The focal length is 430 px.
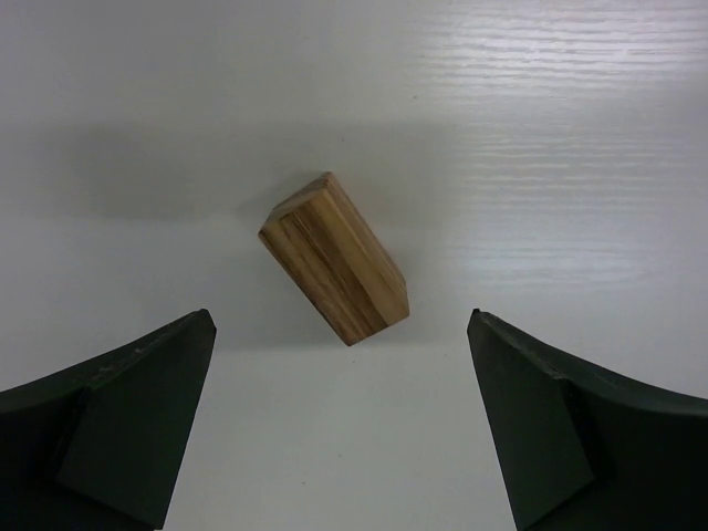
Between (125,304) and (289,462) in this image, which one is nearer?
(125,304)

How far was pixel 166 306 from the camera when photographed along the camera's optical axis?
8.12 inches

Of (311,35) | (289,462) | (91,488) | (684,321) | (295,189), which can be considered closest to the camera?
(91,488)

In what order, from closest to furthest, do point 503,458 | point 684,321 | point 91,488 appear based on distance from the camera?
point 91,488
point 503,458
point 684,321

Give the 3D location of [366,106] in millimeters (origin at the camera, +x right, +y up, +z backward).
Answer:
(3, 60, -164)

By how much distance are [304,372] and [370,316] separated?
0.229 ft

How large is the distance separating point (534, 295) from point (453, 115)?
9.0 centimetres

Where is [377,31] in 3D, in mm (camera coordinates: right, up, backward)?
(7, 83, -152)

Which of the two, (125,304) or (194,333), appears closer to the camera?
(194,333)

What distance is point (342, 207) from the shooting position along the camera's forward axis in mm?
160

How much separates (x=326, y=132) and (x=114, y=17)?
0.085 metres

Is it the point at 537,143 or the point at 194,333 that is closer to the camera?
the point at 194,333

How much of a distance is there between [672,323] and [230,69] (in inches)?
8.78

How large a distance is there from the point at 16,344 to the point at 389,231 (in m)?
0.200

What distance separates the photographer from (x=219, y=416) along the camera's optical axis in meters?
0.237

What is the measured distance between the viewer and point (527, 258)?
18.9 centimetres

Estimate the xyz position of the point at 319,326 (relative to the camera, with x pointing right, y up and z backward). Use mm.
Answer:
(-19, -29, -209)

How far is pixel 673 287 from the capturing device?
0.633 feet

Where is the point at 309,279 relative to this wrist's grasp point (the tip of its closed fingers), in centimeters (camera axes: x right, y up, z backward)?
(-1.2, 1.4, -1.3)

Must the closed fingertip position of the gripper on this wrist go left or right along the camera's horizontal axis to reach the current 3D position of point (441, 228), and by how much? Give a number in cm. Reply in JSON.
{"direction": "right", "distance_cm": 4.2}

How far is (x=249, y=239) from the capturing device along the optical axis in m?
0.189

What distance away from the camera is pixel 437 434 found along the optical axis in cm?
23.7

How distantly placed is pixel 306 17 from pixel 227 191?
7.3cm

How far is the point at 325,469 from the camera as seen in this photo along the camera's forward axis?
0.253 m

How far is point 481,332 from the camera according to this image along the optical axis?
0.132m

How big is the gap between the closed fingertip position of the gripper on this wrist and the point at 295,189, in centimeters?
6.1

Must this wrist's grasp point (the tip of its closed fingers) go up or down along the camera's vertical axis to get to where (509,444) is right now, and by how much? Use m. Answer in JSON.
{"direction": "down", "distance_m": 0.026}
